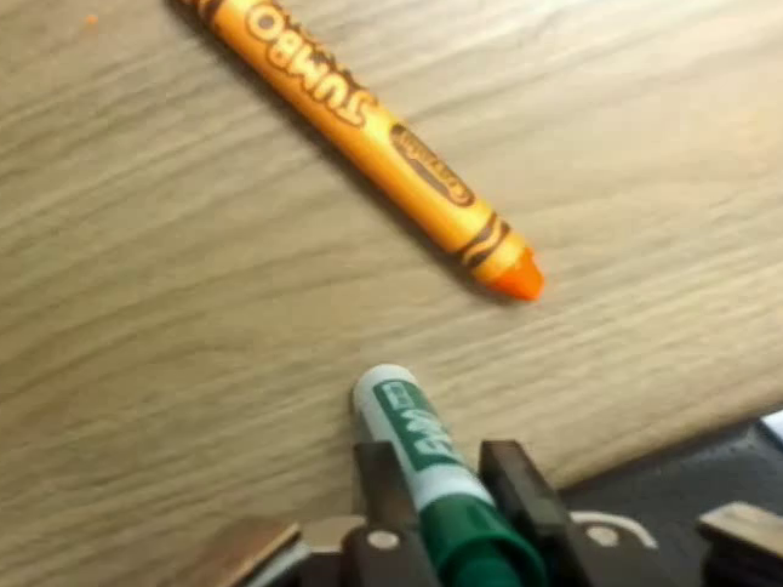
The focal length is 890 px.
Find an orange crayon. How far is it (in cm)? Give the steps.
Pixel: (407, 174)
Edge pixels: (339, 149), (381, 105)
Size in the image = sqrt((381 - 339)^2 + (149 - 105)^2) = 61 px
Real size ≈ 1.4 cm
Distance = focal length * real size / size in the image = 890 * 1.4 / 61 = 20.4 cm
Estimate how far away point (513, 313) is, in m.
0.24
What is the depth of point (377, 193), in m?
0.23
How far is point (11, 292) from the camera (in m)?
0.24
